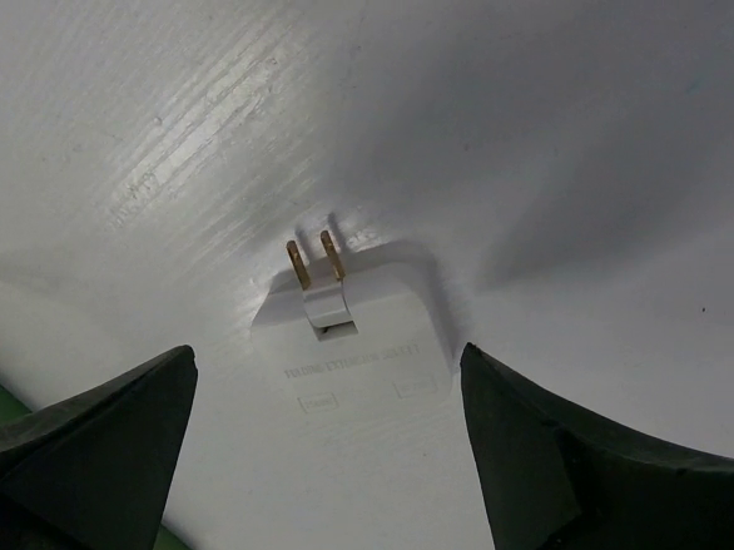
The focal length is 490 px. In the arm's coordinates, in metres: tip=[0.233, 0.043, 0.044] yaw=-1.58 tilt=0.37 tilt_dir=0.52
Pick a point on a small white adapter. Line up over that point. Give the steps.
Small white adapter: pixel (353, 345)
Spot straight below the gripper: (339, 319)
Offset right in the image ≈ 0.005 m
Offset up in the image ≈ -0.010 m
Image right, in the arm's axes = (cos(yaw), sin(yaw)) = (cos(-1.58), sin(-1.58)) = (-0.009, -1.000)
Image up, in the arm's axes = (-sin(yaw), cos(yaw)) = (1.000, -0.009)
Move = offset right * image right + offset up * image up = 0.005 * (-0.009, -1.000) + (-0.010) * (1.000, -0.009) = (-0.010, -0.005) m
Target = tip + move = (0.233, 0.043) + (-0.010, -0.005) = (0.223, 0.038) m
Length of the move = sqrt((-0.010)^2 + (-0.005)^2) = 0.011 m
Already lined up (within 0.02 m)? 0.011 < 0.02, so yes
